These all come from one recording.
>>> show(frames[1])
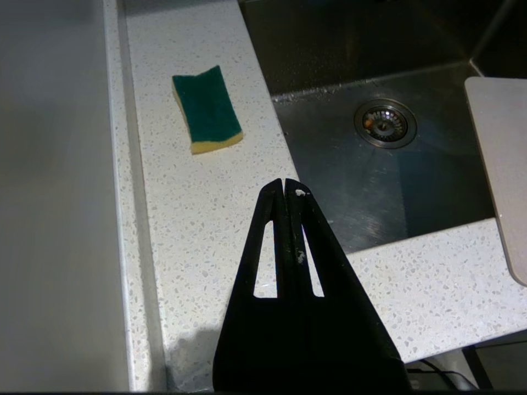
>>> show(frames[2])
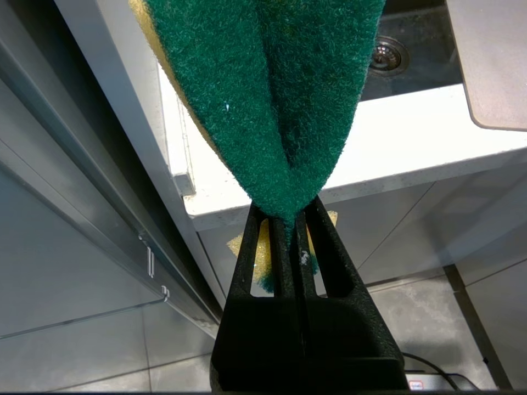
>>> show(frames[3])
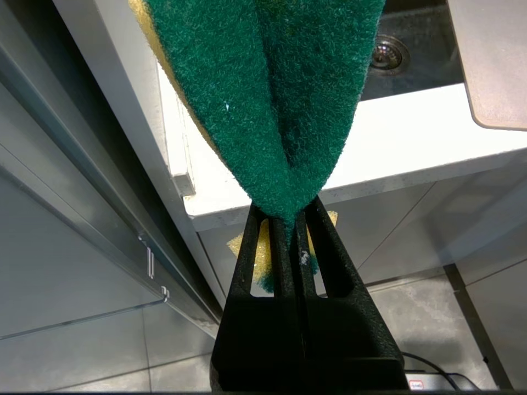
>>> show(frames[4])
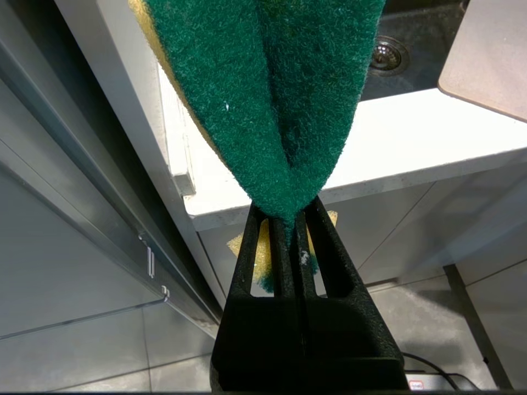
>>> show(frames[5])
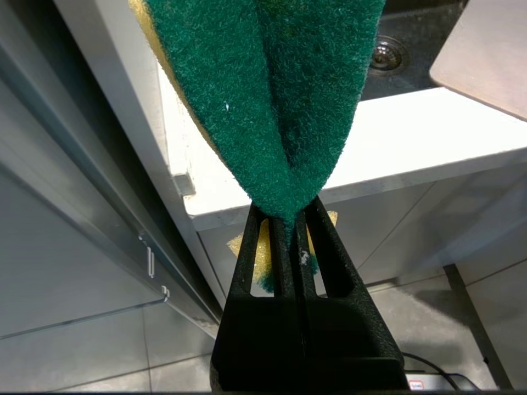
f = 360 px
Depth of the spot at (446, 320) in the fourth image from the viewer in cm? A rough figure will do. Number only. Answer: 113
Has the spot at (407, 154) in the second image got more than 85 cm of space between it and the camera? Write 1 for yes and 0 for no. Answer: 0
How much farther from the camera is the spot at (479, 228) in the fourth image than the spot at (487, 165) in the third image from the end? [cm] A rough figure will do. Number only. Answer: 34
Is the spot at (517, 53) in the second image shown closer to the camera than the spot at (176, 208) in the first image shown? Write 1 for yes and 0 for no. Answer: 0
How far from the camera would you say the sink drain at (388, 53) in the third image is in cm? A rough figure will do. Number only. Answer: 76
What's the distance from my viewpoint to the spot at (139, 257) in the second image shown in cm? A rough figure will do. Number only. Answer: 34
